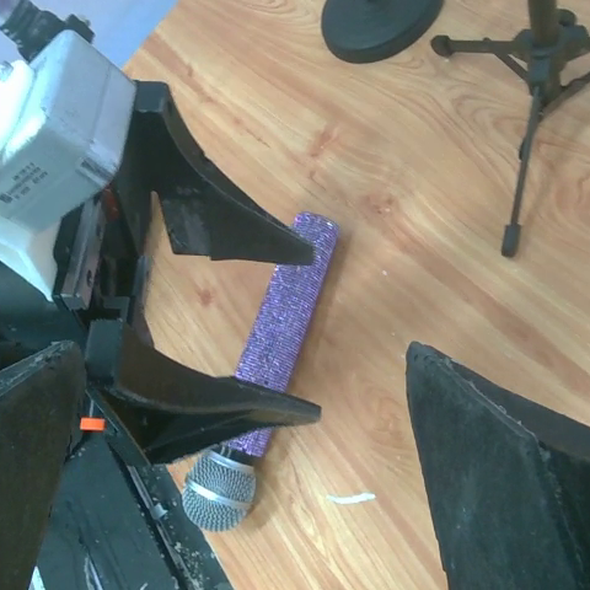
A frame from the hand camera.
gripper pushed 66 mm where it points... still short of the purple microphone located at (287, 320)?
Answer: Yes.
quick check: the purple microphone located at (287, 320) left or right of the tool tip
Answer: Looks like right.
